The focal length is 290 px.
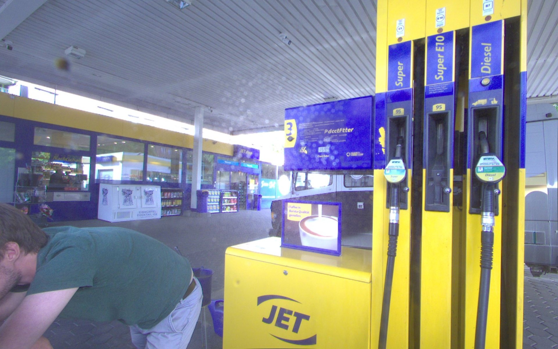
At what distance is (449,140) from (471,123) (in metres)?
0.10

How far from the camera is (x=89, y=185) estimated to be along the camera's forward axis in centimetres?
963

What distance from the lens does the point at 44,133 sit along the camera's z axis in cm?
974

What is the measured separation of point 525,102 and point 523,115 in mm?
140

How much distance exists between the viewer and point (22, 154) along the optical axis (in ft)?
26.8

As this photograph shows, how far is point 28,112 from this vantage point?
818 cm

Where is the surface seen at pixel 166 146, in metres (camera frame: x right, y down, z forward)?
(-4.79, -1.37, 12.06)

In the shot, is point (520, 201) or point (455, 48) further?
point (455, 48)

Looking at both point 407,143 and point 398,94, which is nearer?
point 398,94

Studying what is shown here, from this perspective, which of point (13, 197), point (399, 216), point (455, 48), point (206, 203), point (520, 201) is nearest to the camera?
point (520, 201)

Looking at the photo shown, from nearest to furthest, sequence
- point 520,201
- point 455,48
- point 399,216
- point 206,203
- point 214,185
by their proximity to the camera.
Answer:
point 520,201 < point 455,48 < point 399,216 < point 206,203 < point 214,185

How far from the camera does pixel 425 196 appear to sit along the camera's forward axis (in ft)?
4.57

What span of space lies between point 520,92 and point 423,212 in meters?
4.02

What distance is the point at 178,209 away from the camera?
12.0 metres

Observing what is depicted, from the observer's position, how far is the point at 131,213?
388 inches

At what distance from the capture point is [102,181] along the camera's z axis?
997cm

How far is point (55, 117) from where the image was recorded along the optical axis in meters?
8.71

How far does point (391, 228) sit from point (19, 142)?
10014 mm

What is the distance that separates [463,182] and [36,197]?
975cm

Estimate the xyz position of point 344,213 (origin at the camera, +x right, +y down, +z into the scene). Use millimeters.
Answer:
(1263, 612, 5496)

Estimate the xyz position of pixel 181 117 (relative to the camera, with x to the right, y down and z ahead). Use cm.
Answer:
(-498, -306, 1445)

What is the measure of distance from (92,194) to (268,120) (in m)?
8.29

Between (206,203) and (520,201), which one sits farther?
(206,203)
